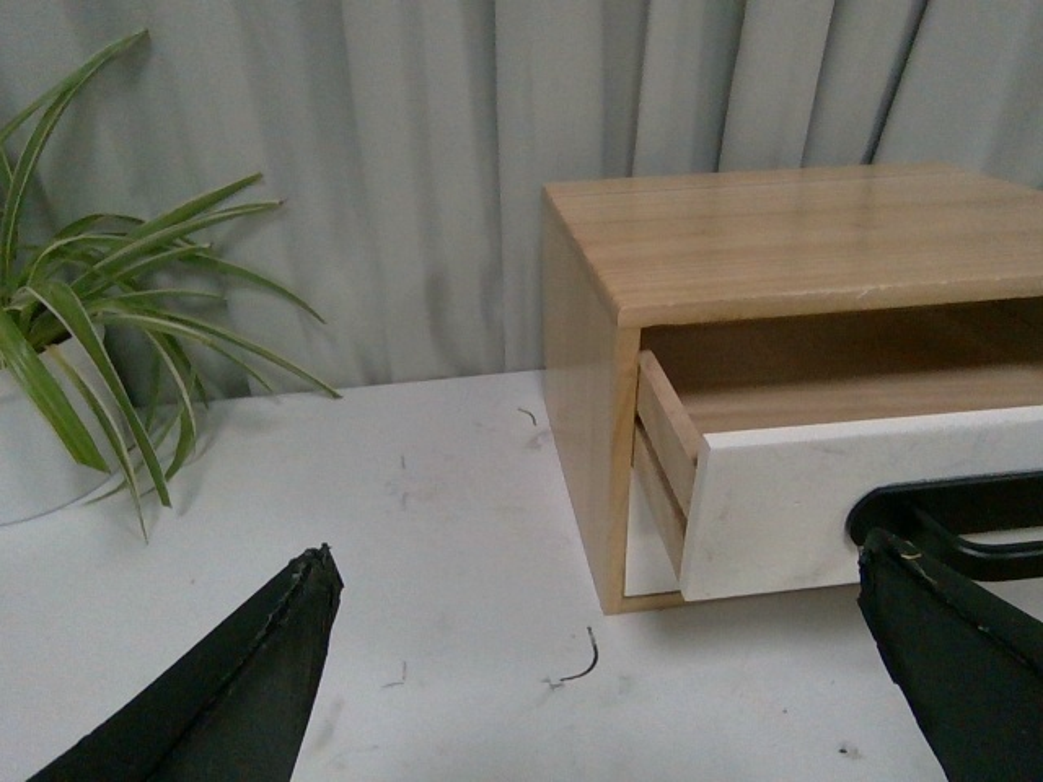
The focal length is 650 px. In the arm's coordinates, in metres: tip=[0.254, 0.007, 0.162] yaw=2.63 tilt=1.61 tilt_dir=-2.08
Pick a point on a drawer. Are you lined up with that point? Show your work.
Drawer: at (783, 497)
Spot straight below the gripper: below the picture
Gap right in the picture ≈ 0.089 m
Gap up in the picture ≈ 0.114 m
Picture right, in the arm's axes = (cos(yaw), sin(yaw)) = (cos(2.63), sin(2.63)) = (-0.872, 0.490)
Picture up, in the arm's axes = (-sin(yaw), cos(yaw)) = (-0.490, -0.872)
Move = gap right × picture right + gap up × picture up = 0.089 × (-0.872, 0.490) + 0.114 × (-0.490, -0.872) = (-0.133, -0.056) m
Target = tip + move = (0.254, 0.007) + (-0.133, -0.056) = (0.121, -0.049) m
Length of the move = √((-0.133)² + (-0.056)²) = 0.144 m
Lined up (within 0.02 m)? 0.144 ≥ 0.02, so no
